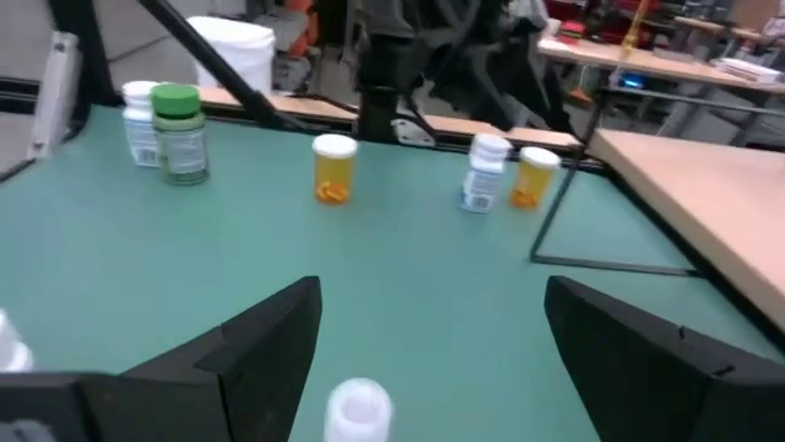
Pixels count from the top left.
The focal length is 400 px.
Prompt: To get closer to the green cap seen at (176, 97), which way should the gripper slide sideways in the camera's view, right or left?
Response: left

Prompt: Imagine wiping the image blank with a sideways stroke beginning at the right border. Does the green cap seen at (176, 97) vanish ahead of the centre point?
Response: no

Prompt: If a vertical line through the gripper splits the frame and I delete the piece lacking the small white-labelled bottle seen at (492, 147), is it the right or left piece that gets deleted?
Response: left

